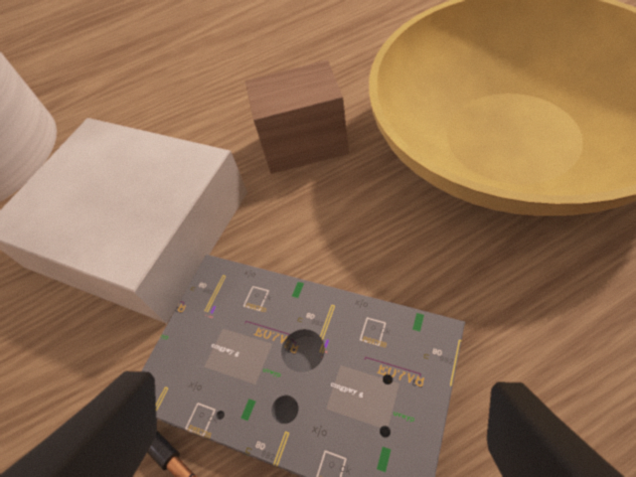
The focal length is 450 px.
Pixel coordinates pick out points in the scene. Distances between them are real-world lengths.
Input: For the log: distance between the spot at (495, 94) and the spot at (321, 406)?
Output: about 24.4 cm
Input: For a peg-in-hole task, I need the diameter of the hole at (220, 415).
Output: about 0.4 cm
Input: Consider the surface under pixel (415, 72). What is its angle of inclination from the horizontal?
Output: about 44°
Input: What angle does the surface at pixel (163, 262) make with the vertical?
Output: about 0°
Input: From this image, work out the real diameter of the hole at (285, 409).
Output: about 1.3 cm
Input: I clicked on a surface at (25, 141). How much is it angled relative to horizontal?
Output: about 90°
